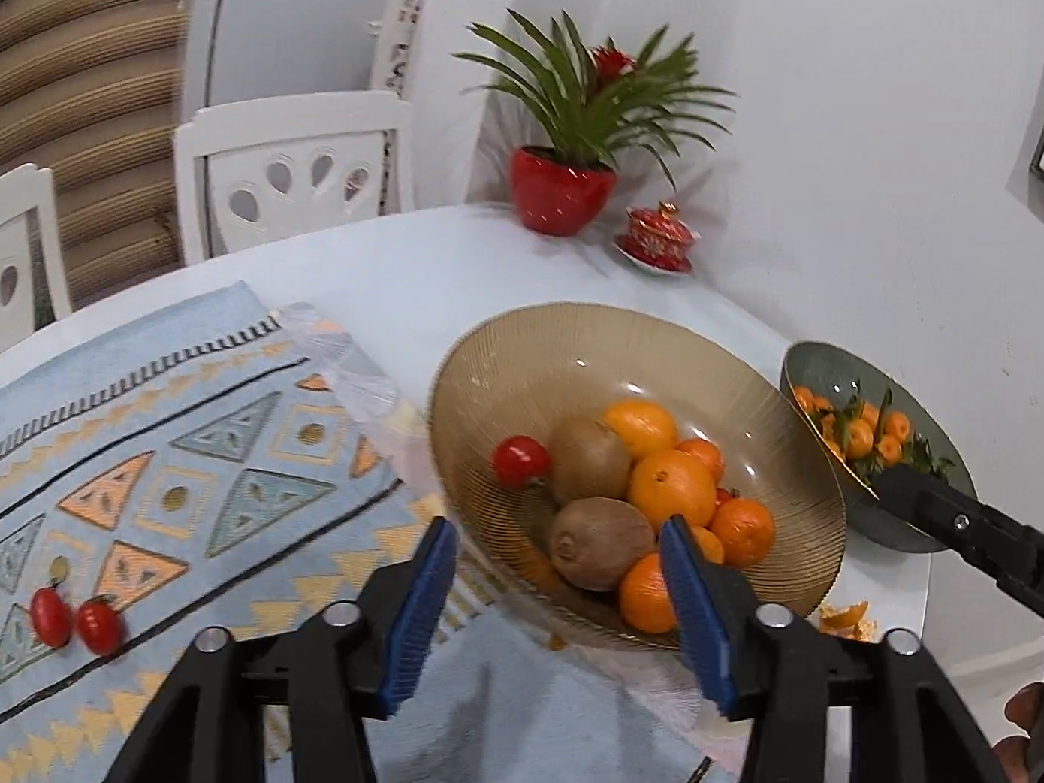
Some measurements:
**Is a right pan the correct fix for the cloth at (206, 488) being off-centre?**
no

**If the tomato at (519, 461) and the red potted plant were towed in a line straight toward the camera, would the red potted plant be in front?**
no

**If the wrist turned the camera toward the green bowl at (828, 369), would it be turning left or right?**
right

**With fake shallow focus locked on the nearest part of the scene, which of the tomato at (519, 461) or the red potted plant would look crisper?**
the tomato

